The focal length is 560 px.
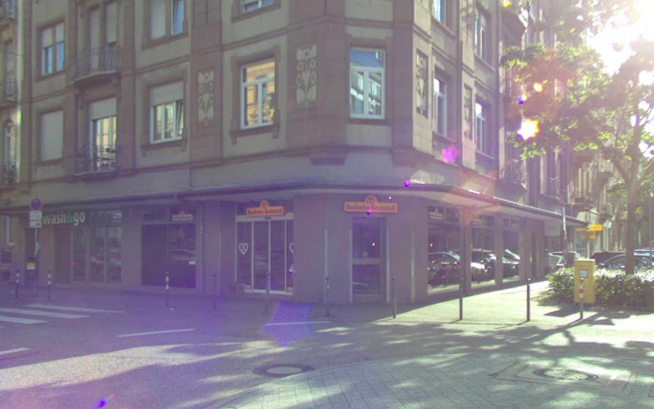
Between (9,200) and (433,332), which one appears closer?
(433,332)

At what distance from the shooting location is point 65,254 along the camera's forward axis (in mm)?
22607

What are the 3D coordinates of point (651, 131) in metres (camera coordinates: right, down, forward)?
(10.51, -2.29, 18.26)

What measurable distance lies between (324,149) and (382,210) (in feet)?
7.41

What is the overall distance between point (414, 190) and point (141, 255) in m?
10.1

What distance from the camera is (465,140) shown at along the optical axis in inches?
762

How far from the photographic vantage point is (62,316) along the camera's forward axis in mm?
12928

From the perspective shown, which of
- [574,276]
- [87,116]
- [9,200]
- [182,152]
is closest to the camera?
[574,276]

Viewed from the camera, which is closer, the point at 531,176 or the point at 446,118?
the point at 446,118

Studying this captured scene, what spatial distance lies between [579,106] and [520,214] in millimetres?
9011

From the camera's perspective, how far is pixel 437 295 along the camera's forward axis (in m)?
16.7

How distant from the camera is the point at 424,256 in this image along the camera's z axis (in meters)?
16.1

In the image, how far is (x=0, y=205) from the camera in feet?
81.9

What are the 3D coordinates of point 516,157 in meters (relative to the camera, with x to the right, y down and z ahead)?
(8.62, -2.03, 25.49)

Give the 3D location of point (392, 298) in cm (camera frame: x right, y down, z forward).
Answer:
(182, 253, 1531)

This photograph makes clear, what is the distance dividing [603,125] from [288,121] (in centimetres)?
1077

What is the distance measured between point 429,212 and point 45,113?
1697 cm

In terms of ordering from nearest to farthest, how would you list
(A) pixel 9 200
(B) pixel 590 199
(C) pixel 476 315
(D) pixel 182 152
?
1. (C) pixel 476 315
2. (D) pixel 182 152
3. (A) pixel 9 200
4. (B) pixel 590 199

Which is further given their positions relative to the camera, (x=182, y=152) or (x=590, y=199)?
(x=590, y=199)

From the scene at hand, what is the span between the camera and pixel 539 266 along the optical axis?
2765 cm

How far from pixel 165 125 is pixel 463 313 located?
1234 centimetres

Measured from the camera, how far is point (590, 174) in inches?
1685

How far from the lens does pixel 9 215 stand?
23485mm
